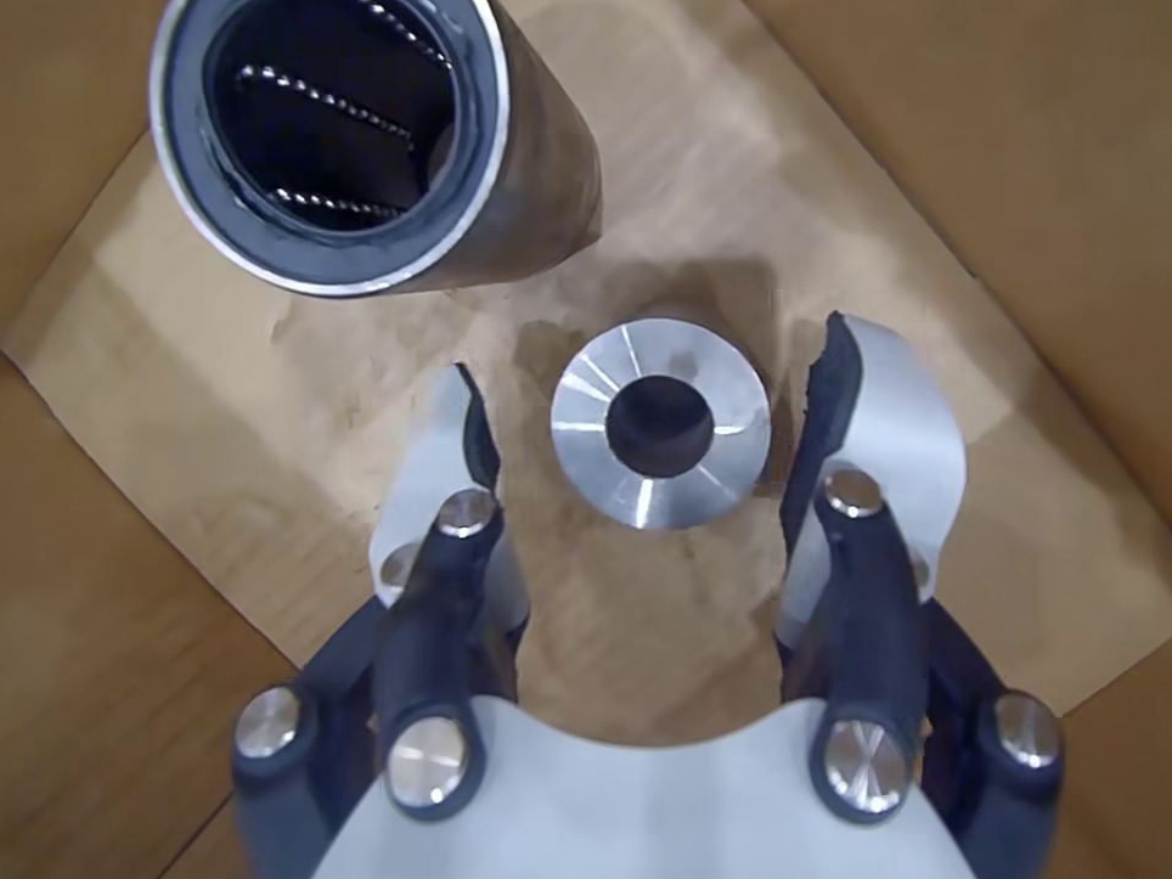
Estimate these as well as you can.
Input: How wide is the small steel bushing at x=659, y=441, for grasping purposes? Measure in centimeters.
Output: 3.7 cm
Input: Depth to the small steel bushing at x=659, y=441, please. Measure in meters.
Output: 0.106 m
